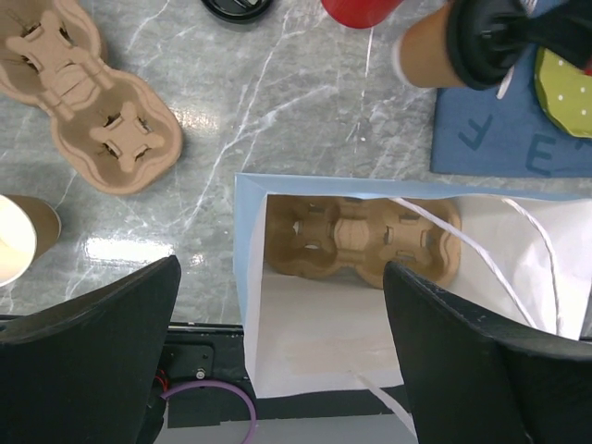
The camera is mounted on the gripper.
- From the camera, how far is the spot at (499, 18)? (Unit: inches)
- 12.1 inches.
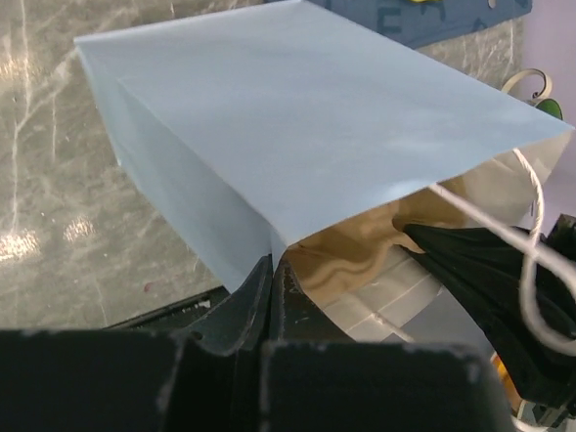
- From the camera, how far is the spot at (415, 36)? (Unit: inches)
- 21.0 inches.
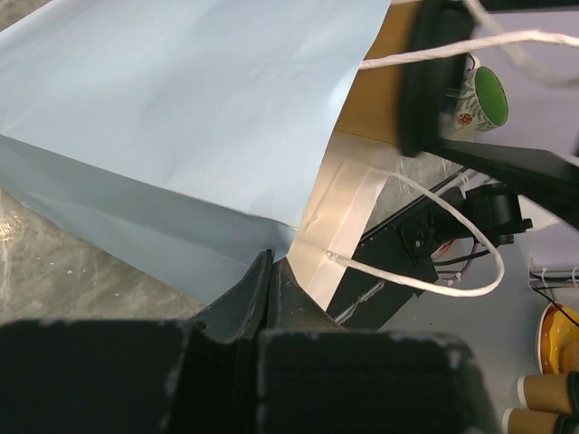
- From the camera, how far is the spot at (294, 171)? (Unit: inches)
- 5.0 inches.
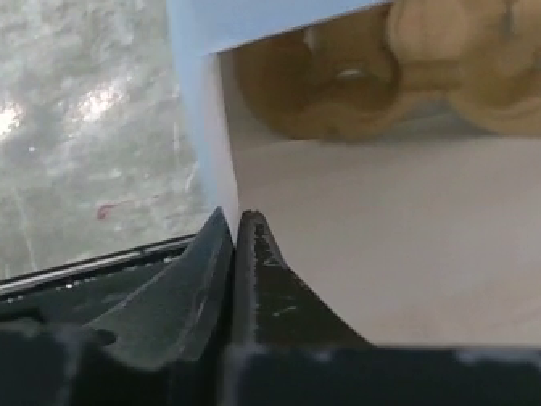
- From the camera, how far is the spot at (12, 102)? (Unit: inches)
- 14.3 inches.
